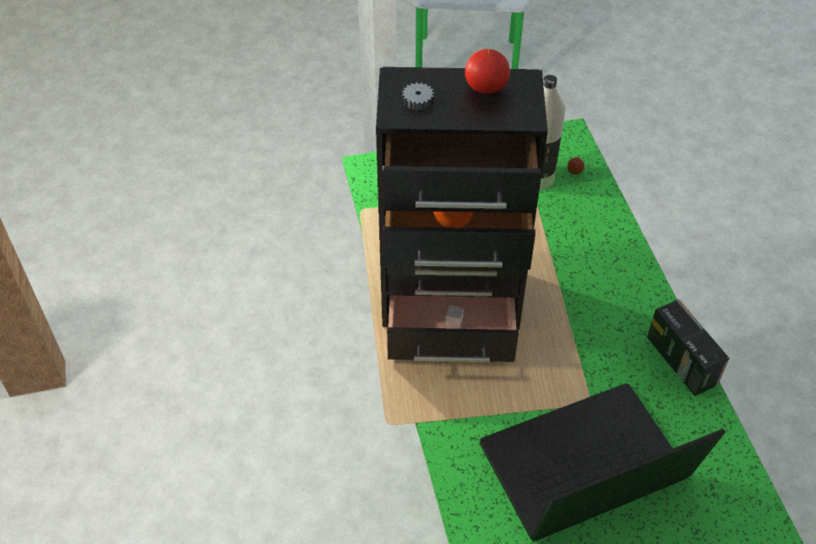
> Looking at this photo, what's the depth of the laptop at (586, 456) (meters)?
Depth: 1.99 m.
> Along the viewing direction, how far away is the cube at (454, 316) (meters)?
Around 2.17 m.
> From where this photo was taken, how far away is the ball at (575, 166) (meters)?
Roughly 2.49 m from the viewpoint.
